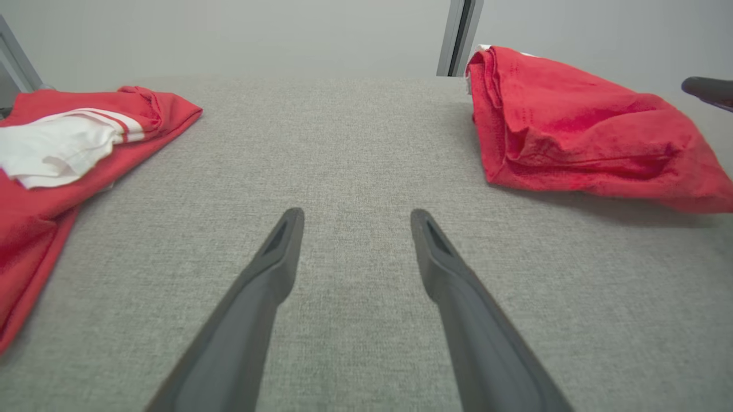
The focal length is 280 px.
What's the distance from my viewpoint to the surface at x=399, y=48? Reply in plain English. In this image, the depth of the surface at x=399, y=48 is roughly 64.3 cm.
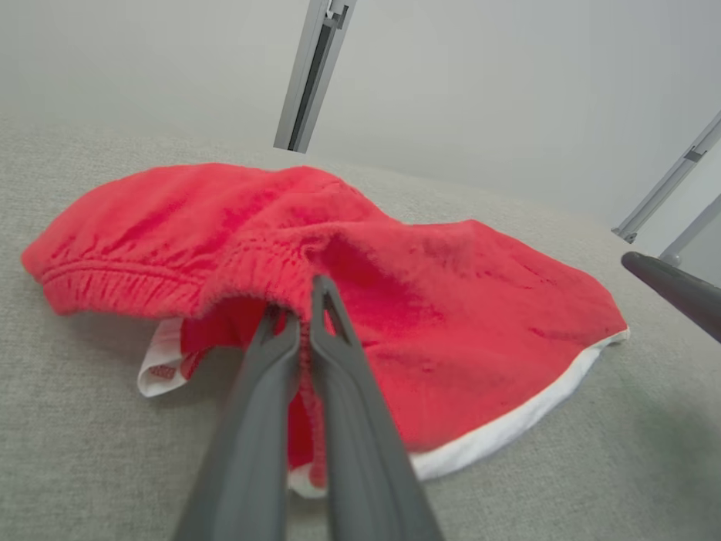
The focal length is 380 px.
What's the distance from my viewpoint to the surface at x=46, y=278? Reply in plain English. In this image, the depth of the surface at x=46, y=278 is roughly 12.9 cm.
